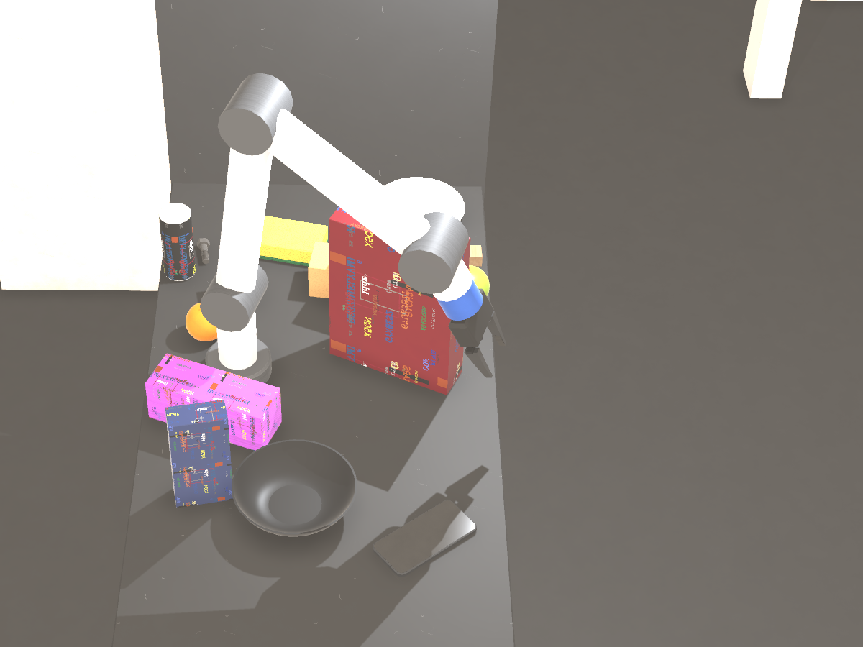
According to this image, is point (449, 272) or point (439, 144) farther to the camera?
point (439, 144)

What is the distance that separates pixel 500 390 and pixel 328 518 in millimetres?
1526

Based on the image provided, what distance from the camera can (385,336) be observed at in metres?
2.744

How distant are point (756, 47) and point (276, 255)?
2.277 meters

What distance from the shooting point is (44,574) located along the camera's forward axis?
3626 millimetres

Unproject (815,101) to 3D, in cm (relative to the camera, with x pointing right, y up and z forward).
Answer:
(107.6, 62.4, 491.2)

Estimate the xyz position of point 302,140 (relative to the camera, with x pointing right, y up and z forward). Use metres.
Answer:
(-0.177, 0.251, 2.400)

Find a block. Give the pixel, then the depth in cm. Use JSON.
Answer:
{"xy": [475, 256], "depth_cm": 297.9}

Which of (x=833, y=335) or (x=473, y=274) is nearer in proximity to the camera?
(x=473, y=274)

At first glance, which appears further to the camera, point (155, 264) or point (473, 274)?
point (155, 264)

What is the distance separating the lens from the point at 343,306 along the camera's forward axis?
274.1cm

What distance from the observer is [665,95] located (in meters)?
4.906

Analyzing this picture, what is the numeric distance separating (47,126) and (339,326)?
140.6 cm

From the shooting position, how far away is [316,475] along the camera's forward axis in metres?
2.625

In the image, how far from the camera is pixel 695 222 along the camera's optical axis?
14.807 feet

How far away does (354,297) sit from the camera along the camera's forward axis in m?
2.716

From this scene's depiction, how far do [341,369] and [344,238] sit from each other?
259 mm

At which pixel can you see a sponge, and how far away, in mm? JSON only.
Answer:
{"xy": [290, 240], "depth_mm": 2972}

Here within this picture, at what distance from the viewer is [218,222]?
305.3 cm
